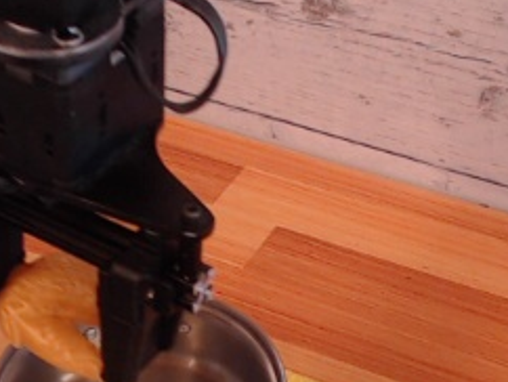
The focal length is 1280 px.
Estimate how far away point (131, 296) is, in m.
0.35
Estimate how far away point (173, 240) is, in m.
0.34
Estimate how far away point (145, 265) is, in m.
0.34
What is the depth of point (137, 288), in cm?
34.2
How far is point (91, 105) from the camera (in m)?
0.33
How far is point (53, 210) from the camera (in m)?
0.36
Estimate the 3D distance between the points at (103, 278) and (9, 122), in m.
0.05
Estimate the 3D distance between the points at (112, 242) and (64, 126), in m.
0.04
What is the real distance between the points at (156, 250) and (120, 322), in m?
0.03
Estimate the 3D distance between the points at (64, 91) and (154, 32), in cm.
3.8
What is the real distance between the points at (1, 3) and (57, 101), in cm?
2.7
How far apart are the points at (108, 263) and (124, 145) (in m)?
0.03
